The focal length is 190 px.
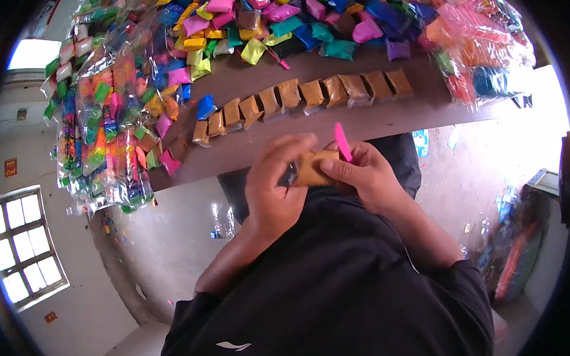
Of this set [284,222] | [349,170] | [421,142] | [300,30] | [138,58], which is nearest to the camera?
[349,170]

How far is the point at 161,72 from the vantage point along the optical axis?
1.227 feet

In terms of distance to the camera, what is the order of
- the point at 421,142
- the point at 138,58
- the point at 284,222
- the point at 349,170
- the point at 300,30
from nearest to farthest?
the point at 349,170, the point at 284,222, the point at 300,30, the point at 138,58, the point at 421,142

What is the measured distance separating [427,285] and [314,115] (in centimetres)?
35.6

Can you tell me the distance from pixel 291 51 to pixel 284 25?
61 mm

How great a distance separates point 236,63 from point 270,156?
305 millimetres

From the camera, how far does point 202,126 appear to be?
0.40 meters

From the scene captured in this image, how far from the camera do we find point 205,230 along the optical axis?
4.091 feet

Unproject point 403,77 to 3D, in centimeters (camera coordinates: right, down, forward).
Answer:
(24.2, -20.3, 29.7)

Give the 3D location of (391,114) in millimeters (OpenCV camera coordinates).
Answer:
(216, -130, 335)

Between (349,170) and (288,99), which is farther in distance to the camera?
(288,99)

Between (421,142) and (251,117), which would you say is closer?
(251,117)

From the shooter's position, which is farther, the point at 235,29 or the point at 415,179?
the point at 415,179

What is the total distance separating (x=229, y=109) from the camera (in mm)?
380

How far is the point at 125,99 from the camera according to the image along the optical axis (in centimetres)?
33.5

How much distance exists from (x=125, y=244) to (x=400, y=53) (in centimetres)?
271.2

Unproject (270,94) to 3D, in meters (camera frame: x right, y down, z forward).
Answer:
(-0.029, -0.167, 0.358)

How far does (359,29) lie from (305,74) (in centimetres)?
16.0

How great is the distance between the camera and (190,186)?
1209mm

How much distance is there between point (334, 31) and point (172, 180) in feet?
1.75

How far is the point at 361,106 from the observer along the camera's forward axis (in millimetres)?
340

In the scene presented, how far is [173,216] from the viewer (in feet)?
4.28

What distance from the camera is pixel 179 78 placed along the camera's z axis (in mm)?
386
